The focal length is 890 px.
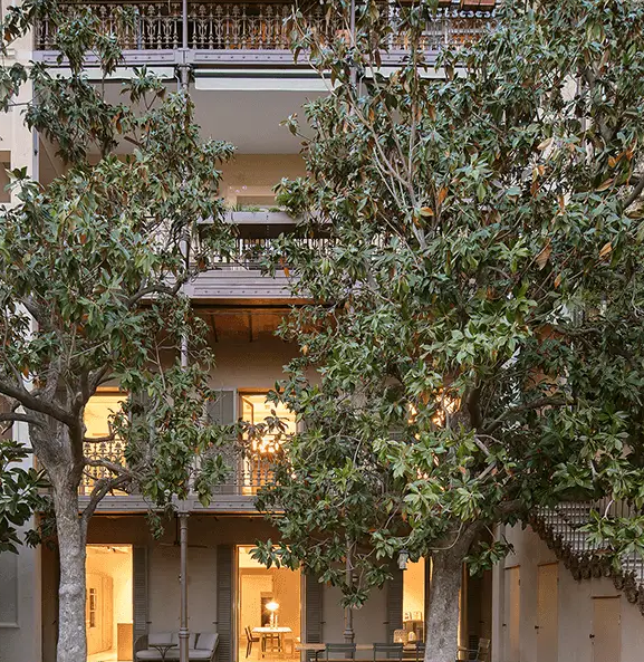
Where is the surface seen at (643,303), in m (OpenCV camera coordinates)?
(3.20, -0.28, 9.26)

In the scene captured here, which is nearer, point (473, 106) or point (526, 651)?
point (473, 106)

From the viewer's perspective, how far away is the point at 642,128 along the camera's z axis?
30.5 feet

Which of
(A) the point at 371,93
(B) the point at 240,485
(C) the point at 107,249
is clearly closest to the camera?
(C) the point at 107,249

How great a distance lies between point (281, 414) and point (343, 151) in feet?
23.8

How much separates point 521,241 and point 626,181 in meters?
2.16

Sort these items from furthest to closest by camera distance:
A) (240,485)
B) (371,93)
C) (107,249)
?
(240,485) → (371,93) → (107,249)

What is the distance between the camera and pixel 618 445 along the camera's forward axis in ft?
29.1

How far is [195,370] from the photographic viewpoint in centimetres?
1132

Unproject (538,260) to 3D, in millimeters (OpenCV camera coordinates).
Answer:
(2525, -827, 10752)

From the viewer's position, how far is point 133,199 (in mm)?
10383

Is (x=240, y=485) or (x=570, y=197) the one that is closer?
(x=570, y=197)

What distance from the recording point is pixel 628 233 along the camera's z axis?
836 cm

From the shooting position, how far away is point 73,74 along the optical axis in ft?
36.6

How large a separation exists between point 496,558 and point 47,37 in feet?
35.6

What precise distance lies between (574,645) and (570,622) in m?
0.32

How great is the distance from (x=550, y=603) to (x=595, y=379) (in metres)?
5.67

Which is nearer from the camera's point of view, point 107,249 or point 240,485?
point 107,249

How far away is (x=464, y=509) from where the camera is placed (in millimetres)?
8173

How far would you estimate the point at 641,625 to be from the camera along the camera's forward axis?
1124 cm

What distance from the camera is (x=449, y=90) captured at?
9.87m

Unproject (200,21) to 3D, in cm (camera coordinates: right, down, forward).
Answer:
(-211, -535, 1526)

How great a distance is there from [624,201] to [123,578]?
38.1ft
